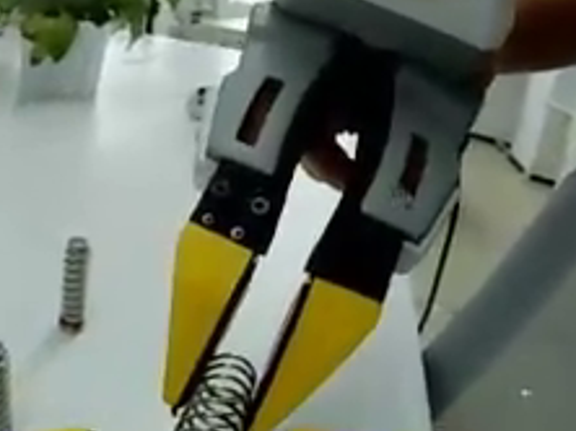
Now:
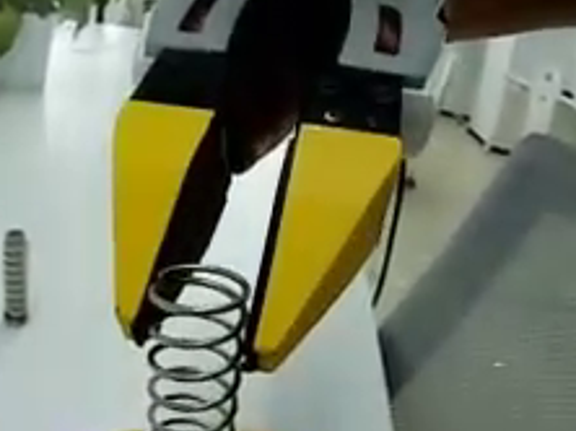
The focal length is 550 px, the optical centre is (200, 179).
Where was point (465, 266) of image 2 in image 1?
[510, 294]
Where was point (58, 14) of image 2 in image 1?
[113, 23]
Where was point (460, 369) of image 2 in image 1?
[499, 395]
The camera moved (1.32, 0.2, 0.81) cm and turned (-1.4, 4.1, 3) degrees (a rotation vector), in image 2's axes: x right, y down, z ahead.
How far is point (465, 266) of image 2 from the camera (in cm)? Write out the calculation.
In image 1: (510, 294)
Lens distortion: too large to triangulate
Depth ≈ 31.8 cm
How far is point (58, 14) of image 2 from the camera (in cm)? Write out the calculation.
In image 1: (113, 23)
Lens distortion: too large to triangulate
Depth ≈ 83.2 cm
